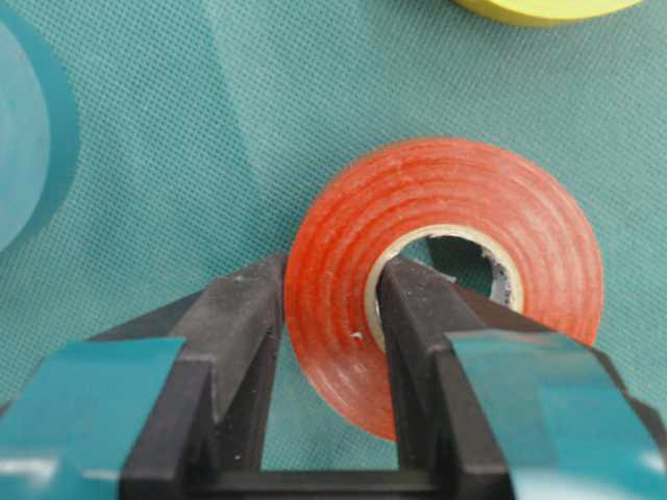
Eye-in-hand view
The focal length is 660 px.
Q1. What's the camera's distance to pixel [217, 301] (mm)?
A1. 121 millimetres

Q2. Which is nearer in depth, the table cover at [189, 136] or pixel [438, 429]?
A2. pixel [438, 429]

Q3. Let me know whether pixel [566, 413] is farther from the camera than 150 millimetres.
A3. nope

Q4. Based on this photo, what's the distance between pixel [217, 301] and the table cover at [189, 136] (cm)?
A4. 6.0 centimetres

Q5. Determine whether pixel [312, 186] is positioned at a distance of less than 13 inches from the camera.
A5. yep

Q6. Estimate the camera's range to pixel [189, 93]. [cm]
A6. 16.4 centimetres

